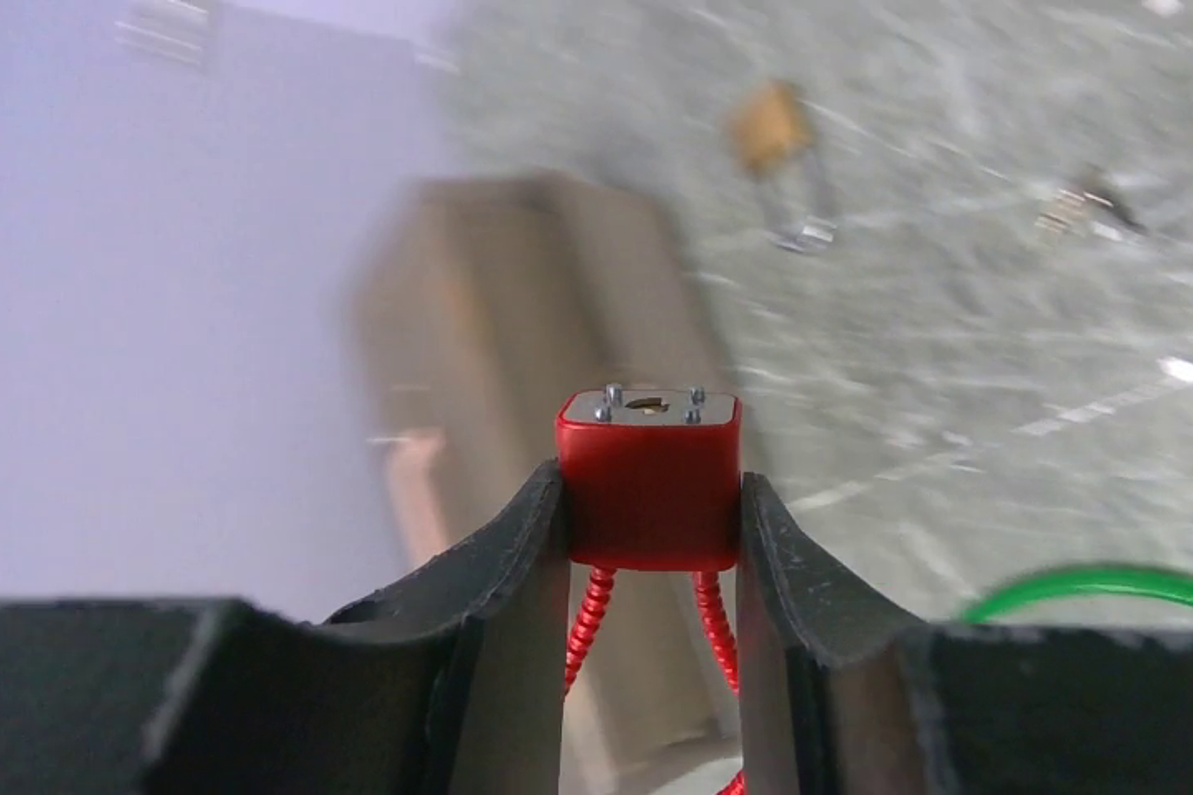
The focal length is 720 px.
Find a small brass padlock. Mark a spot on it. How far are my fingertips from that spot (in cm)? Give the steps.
Where the fingertips would meet: pixel (666, 486), depth ≈ 14.9 cm
Small brass padlock: pixel (772, 136), depth ≈ 49.2 cm
Ahead = object depth - fingertip depth = 49.2 - 14.9 = 34.3 cm
Right of the fingertips ≈ 5.9 cm
Down from the fingertips ≈ -20.0 cm
Distance = sqrt(ahead^2 + right^2 + down^2) = sqrt(34.3^2 + 5.9^2 + (-20.0)^2) = 40.1 cm
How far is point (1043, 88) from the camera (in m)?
0.380
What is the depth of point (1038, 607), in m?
0.417
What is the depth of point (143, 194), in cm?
61.0
